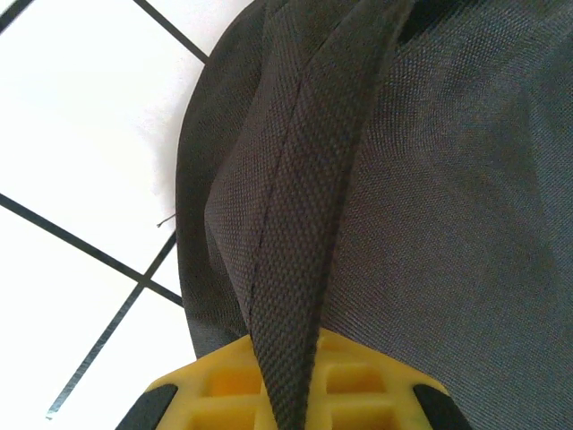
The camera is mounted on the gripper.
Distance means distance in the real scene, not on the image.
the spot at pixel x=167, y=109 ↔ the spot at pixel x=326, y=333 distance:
125 mm
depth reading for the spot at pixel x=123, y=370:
157 mm
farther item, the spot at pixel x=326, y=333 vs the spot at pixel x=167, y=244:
the spot at pixel x=167, y=244
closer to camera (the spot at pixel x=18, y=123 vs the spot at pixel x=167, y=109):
the spot at pixel x=18, y=123
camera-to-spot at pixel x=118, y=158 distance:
153 mm
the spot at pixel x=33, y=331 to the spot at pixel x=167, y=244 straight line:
62 mm
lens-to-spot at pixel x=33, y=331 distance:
142 mm
